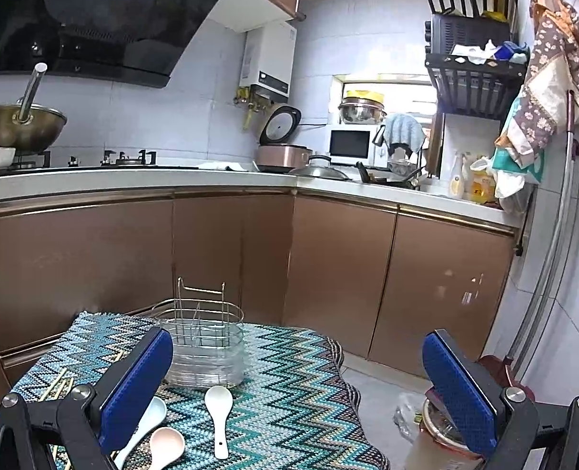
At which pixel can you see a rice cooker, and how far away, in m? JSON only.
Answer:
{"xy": [282, 150], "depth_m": 1.606}

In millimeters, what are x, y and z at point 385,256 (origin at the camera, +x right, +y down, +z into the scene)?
(361, 79, 1063)

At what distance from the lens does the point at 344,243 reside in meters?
1.155

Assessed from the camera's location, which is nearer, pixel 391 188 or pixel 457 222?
pixel 457 222

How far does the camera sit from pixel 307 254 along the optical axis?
49.57 inches

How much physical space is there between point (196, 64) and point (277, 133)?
0.664 m

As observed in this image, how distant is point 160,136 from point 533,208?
4.900 ft

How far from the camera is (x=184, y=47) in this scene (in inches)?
40.26

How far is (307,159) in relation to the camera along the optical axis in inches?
64.69

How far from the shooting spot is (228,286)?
1024 mm

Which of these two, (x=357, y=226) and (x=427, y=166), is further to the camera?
(x=427, y=166)

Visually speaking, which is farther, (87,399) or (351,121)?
(351,121)

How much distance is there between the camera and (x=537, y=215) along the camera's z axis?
1.957 ft

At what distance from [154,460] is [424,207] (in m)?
1.030

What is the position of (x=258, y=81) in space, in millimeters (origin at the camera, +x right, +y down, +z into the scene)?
(-181, -862, 1487)

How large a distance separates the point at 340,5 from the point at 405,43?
57.5 cm

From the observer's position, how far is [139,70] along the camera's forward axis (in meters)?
0.987

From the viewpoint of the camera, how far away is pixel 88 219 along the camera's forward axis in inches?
22.22
